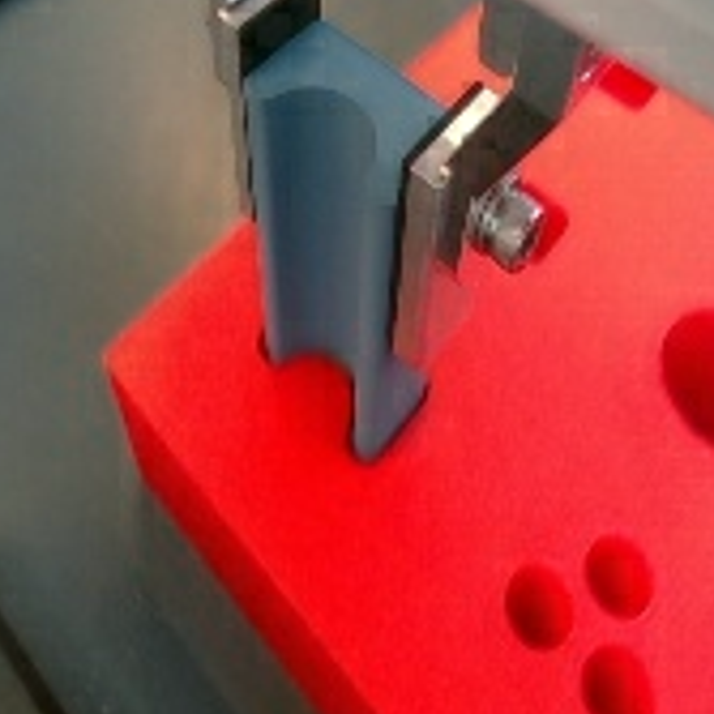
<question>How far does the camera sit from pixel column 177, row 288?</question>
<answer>About 17.9 cm</answer>
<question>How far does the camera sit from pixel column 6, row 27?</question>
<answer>About 30.0 cm</answer>
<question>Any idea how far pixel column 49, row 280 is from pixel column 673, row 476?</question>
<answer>About 20.6 cm</answer>
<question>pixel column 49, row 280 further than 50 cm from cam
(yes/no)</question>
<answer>No</answer>
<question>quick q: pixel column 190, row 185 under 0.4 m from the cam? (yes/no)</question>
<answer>Yes</answer>
